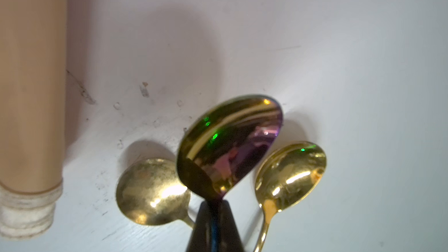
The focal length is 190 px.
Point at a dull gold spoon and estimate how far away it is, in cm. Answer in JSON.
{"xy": [153, 191], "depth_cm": 11.3}
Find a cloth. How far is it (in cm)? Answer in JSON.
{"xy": [1, 48], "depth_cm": 7.8}
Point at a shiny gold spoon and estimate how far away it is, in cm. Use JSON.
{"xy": [291, 173], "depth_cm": 11.6}
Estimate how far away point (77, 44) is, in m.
0.094
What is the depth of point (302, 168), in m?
0.115
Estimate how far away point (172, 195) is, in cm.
11.6
